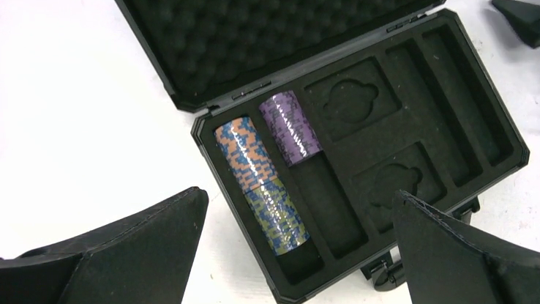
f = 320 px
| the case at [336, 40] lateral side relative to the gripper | right |
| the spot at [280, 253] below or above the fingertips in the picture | below |
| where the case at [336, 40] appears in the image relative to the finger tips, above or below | above |
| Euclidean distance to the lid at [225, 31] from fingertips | 223 millimeters |
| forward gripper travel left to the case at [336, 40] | 240 millimeters |
